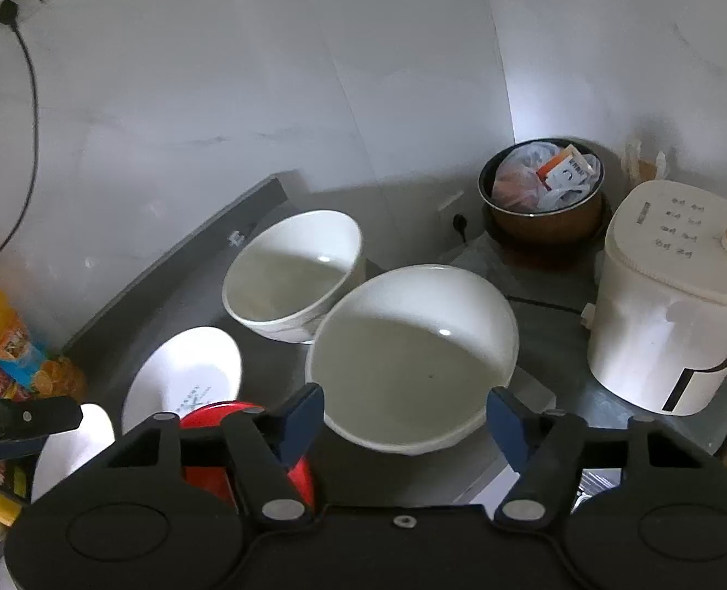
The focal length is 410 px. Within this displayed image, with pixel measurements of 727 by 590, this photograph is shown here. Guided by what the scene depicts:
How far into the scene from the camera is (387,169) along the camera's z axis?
0.716 metres

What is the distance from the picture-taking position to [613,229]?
37.3cm

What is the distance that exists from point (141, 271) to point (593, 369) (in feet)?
2.189

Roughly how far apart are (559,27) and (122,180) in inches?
29.15

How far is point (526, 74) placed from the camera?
0.690 metres

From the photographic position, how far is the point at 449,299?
1.035ft

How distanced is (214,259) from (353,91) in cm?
34.0

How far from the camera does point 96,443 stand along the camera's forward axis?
16.49 inches

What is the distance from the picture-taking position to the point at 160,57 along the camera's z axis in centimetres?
43.0

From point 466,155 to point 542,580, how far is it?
2.785 feet

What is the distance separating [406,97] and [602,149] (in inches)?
15.03

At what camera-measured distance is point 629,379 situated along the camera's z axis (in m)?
0.426

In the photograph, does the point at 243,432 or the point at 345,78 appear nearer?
the point at 243,432

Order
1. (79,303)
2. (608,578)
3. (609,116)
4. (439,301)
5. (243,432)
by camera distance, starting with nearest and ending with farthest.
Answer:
(608,578), (243,432), (439,301), (79,303), (609,116)

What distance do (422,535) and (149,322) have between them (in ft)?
1.956

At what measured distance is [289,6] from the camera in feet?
1.581

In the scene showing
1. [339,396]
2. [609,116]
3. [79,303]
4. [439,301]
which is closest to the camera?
[339,396]

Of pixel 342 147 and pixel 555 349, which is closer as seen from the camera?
pixel 555 349

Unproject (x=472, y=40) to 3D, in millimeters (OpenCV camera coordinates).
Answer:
(197, -493, 664)

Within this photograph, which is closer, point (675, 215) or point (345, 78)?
point (675, 215)

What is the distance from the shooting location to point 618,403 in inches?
18.34

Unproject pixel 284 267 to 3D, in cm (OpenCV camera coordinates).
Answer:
(-8.9, -3.1, 45.6)

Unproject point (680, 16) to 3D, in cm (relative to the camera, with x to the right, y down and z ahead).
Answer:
(43.5, -40.4, 34.8)
